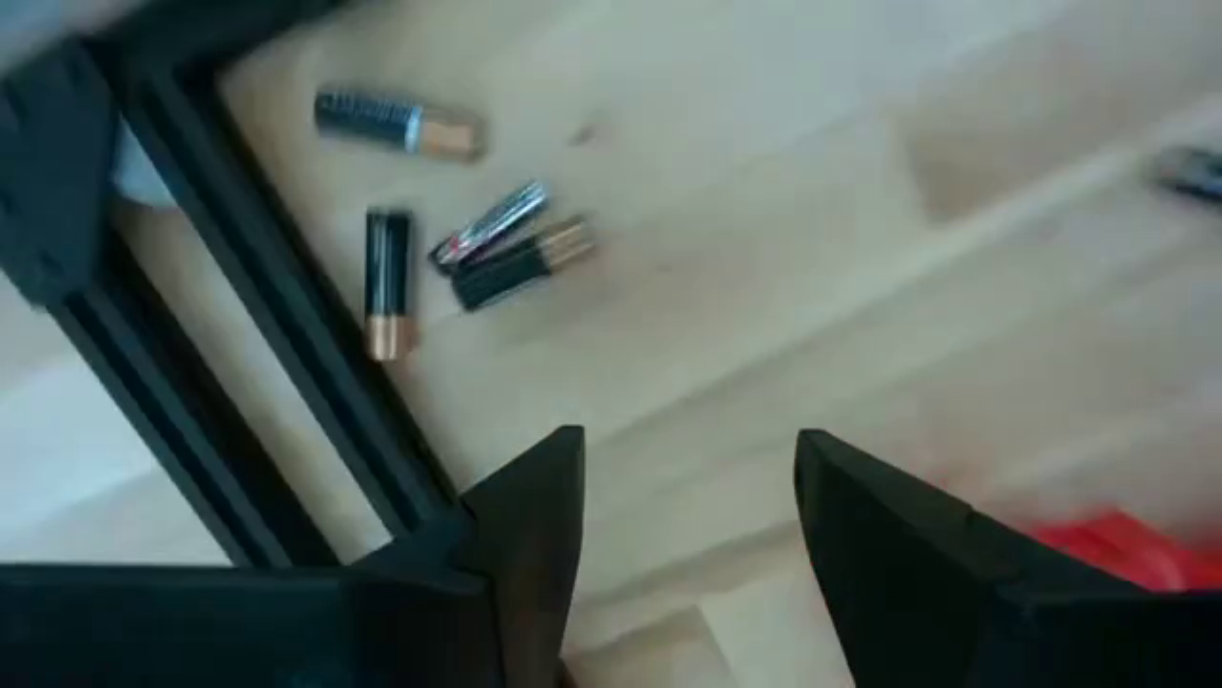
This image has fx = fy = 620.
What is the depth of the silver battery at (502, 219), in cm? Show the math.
Real span ≈ 4.4 cm
Edges: (435, 266), (545, 190)
Span in pixels = sqrt((545 - 435)^2 + (266 - 190)^2) = 134 px
Depth = focal length * real span / span in pixels = 620 * 4.4 / 134 = 20.4 cm
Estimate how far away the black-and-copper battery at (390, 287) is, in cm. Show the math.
Real span ≈ 4.8 cm
Edges: (390, 211), (390, 360)
Span in pixels = 360 - 211 = 149 px
Depth = focal length * real span / span in pixels = 620 * 4.8 / 149 = 20.0 cm
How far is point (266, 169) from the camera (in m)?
0.201
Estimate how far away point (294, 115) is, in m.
0.198
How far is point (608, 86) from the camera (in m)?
0.198
